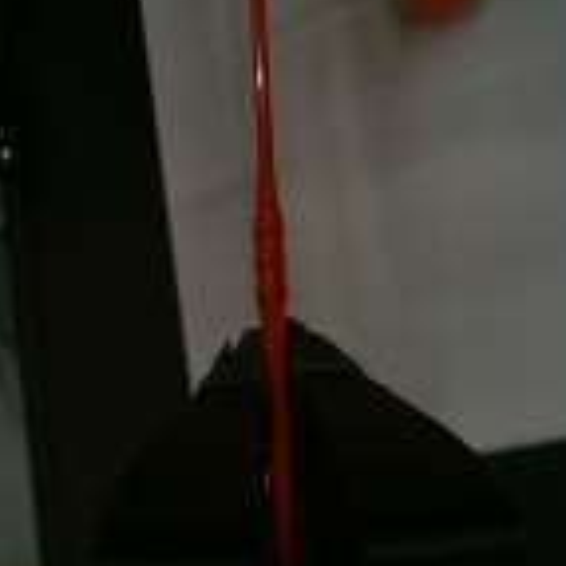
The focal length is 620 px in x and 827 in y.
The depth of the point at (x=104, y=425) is 12 inches.
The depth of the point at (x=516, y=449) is 10 inches.
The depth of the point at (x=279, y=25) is 11 inches.
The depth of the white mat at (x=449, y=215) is 10 inches.
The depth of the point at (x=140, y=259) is 12 inches.
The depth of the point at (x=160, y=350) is 12 inches.
